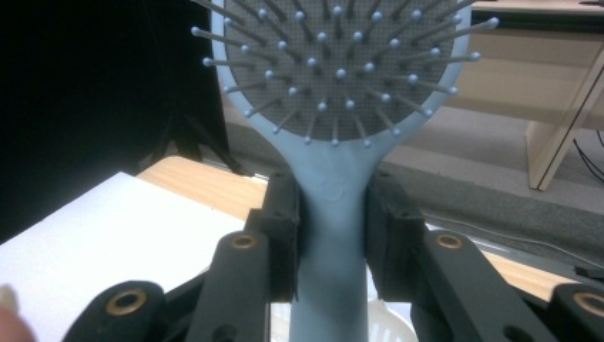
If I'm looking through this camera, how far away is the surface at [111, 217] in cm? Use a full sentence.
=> From the lens, the surface at [111, 217] is about 42.5 centimeters away.
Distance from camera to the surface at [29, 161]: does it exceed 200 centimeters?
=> no
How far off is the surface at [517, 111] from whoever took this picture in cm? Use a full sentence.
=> From the lens, the surface at [517, 111] is about 133.8 centimeters away.
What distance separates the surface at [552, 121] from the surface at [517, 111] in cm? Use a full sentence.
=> A straight line from the surface at [552, 121] to the surface at [517, 111] would be 12.9 centimeters long.
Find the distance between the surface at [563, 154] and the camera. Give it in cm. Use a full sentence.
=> The depth of the surface at [563, 154] is 130.4 centimeters.
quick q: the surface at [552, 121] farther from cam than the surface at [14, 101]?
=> yes
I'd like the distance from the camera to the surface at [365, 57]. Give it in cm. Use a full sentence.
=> The z-distance from the camera to the surface at [365, 57] is 7.8 centimeters.
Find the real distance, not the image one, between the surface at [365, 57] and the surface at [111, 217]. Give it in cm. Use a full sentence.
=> Between the surface at [365, 57] and the surface at [111, 217], the distance is 45.4 centimeters.
